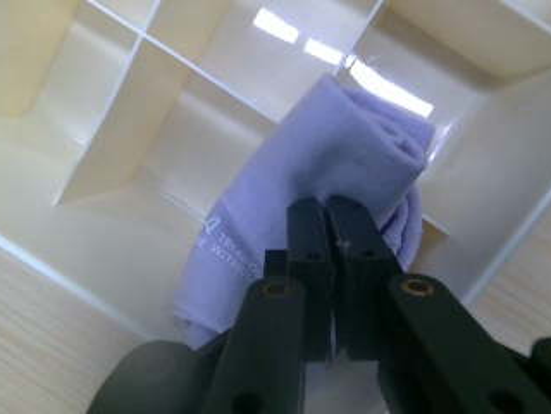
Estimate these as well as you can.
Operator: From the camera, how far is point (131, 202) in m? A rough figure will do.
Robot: I'd say 0.16 meters.
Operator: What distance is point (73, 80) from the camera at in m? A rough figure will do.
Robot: 0.17 meters from the camera.
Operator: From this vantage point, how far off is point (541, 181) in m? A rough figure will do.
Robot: Roughly 0.08 meters.
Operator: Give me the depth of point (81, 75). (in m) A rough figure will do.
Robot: Maybe 0.17 meters.
